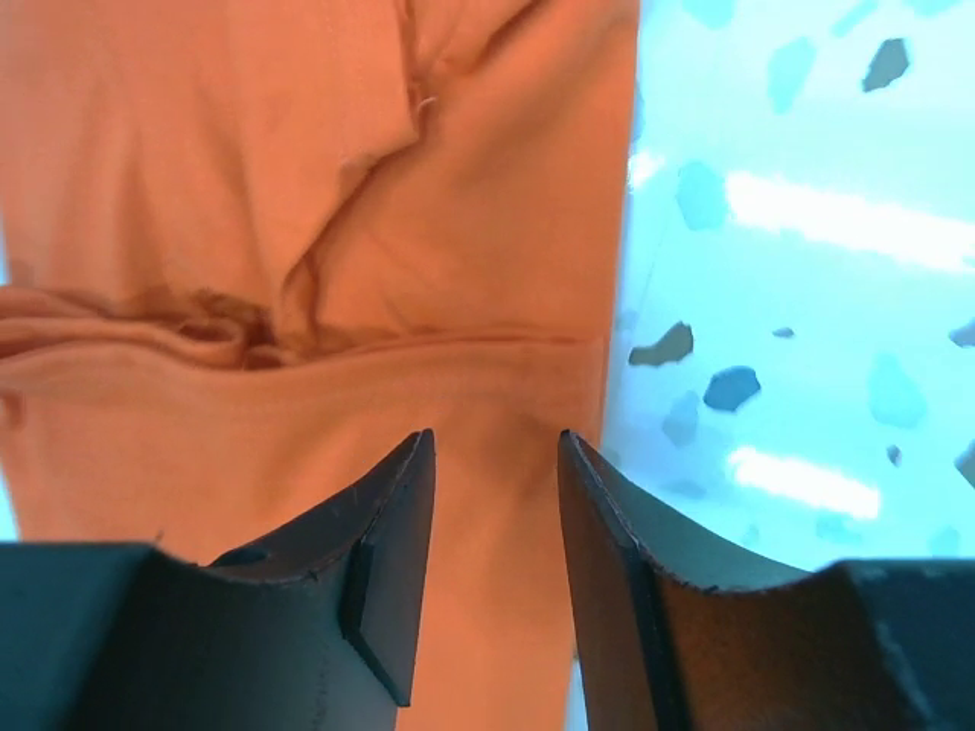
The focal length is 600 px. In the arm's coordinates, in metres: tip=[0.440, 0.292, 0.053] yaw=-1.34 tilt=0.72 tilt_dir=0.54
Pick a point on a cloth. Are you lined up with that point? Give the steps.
Cloth: at (305, 229)
Where the gripper would land, going straight down: (520, 418)
Error right in the image ≈ -0.053 m
Error up in the image ≈ 0.054 m
Image right, in the arm's axes = (cos(yaw), sin(yaw)) = (cos(-1.34), sin(-1.34)) = (0.229, -0.973)
Image up, in the arm's axes = (-sin(yaw), cos(yaw)) = (0.973, 0.229)
Move = error right × image right + error up × image up = -0.053 × (0.229, -0.973) + 0.054 × (0.973, 0.229) = (0.040, 0.064) m
Goal = tip + move = (0.440, 0.292) + (0.040, 0.064) = (0.480, 0.356) m
Distance to move = √(0.040² + 0.064²) = 0.075 m
Lined up (within 0.02 m)? 0.075 ≥ 0.02, so no
